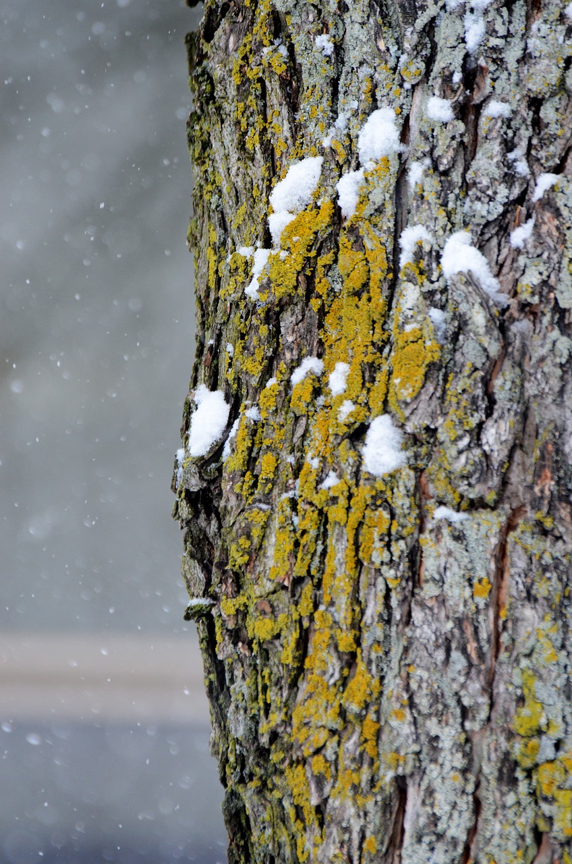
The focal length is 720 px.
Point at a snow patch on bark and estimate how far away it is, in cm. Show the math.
Location: (293, 194)
Edge pixels: (272, 241), (314, 156)
Apparent size = √((314 - 272)² + (241 - 156)²) = 95 px
True size ≈ 4.3 cm
Depth = focal length · true size / apparent size = 720 · 4.3 / 95 = 32.6 cm
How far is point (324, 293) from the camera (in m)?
0.323
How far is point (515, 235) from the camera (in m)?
0.293
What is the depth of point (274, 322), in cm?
33.4
